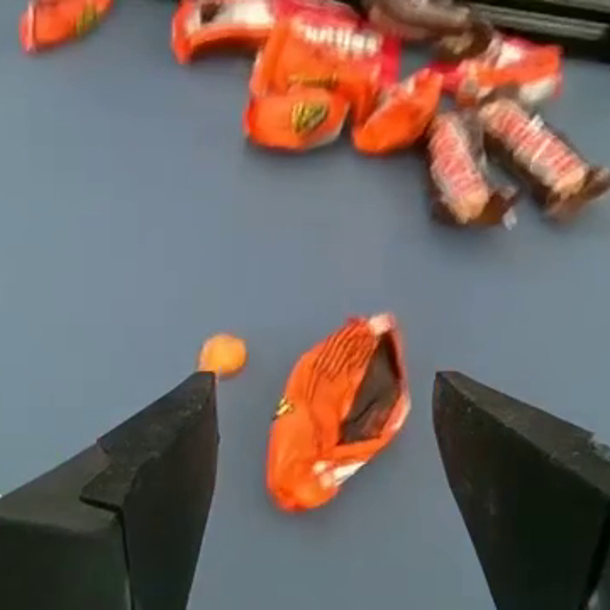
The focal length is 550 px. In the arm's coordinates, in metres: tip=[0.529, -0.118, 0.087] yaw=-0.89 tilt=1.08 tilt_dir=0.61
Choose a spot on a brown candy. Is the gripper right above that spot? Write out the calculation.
Brown candy: at (571, 183)
Going straight down, the gripper lands at: (273, 545)
Gap right in the image ≈ 0.146 m
Gap up in the image ≈ 0.174 m
Image right, in the arm's axes = (cos(yaw), sin(yaw)) = (cos(-0.89), sin(-0.89)) = (0.629, -0.777)
Image up, in the arm's axes = (-sin(yaw), cos(yaw)) = (0.777, 0.629)
Move = gap right × image right + gap up × image up = 0.146 × (0.629, -0.777) + 0.174 × (0.777, 0.629) = (0.227, -0.004) m
Goal = tip + move = (0.529, -0.118) + (0.227, -0.004) = (0.756, -0.122) m
Length of the move = √(0.227² + (-0.004)²) = 0.227 m
Lined up (within 0.02 m)? 0.227 ≥ 0.02, so no
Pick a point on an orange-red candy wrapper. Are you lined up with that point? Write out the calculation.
Orange-red candy wrapper: at (343, 412)
Going straight down, the gripper lands at: (273, 545)
Gap right in the image ≈ 0.020 m
Gap up in the image ≈ 0.038 m
Image right, in the arm's axes = (cos(yaw), sin(yaw)) = (cos(-0.89), sin(-0.89)) = (0.629, -0.777)
Image up, in the arm's axes = (-sin(yaw), cos(yaw)) = (0.777, 0.629)
Move = gap right × image right + gap up × image up = 0.020 × (0.629, -0.777) + 0.038 × (0.777, 0.629) = (0.042, 0.008) m
Goal = tip + move = (0.529, -0.118) + (0.042, 0.008) = (0.571, -0.110) m
Length of the move = √(0.042² + 0.008²) = 0.043 m
Lined up (within 0.02 m)? 0.043 ≥ 0.02, so no
